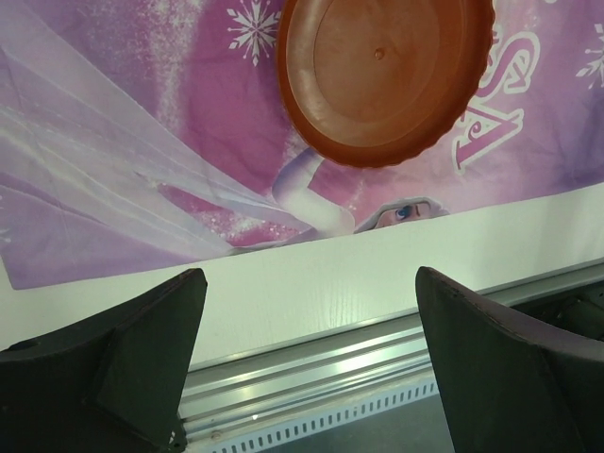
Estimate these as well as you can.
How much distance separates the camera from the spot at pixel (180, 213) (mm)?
291 millimeters
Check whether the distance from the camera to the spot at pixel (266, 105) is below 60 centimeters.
yep
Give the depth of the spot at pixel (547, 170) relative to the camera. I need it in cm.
38.3 centimeters
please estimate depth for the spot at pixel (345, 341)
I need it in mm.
411 millimeters
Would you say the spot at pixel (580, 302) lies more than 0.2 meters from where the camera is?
yep
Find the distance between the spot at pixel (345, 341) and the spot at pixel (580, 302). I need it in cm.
32.6 centimeters
